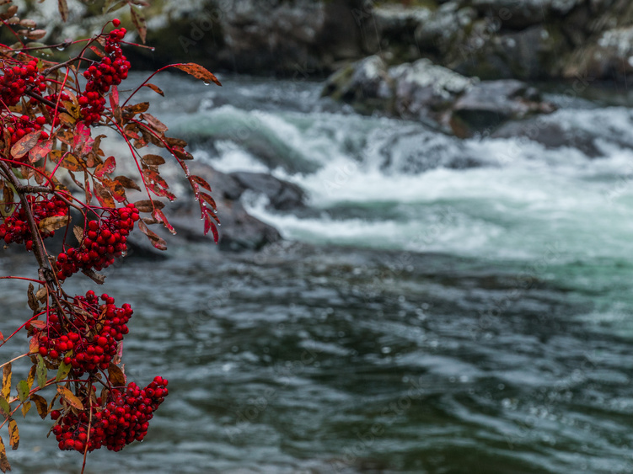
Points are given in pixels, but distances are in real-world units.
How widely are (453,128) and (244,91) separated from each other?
5.25 meters

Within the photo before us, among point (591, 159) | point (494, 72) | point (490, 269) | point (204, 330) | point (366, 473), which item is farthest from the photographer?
point (494, 72)

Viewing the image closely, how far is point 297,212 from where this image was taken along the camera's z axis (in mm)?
10382

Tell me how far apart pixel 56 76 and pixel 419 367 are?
3944 mm

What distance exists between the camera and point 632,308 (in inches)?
255

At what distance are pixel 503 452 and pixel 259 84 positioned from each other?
51.1 feet

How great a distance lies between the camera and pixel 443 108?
15.8m

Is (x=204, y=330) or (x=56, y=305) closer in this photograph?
(x=56, y=305)

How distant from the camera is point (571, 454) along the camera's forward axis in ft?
13.2

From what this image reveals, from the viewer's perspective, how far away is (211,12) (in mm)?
19628

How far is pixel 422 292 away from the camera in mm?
6821

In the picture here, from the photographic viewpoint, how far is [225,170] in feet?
39.9

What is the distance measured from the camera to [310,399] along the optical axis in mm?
4625

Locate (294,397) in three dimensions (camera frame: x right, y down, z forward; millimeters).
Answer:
(-147, 1078, 4640)

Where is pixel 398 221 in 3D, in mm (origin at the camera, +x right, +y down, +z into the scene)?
(1187, -221, 10075)

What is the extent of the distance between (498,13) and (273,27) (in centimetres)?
641

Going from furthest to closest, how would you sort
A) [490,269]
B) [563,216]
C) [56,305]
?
[563,216]
[490,269]
[56,305]

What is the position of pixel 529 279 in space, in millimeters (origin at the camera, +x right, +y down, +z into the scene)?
(2223, 448, 7236)

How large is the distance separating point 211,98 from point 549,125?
751 centimetres

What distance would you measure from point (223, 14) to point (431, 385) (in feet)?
55.4

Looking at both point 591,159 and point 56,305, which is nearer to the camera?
point 56,305

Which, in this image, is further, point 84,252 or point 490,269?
point 490,269

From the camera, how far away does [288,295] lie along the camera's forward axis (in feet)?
21.8
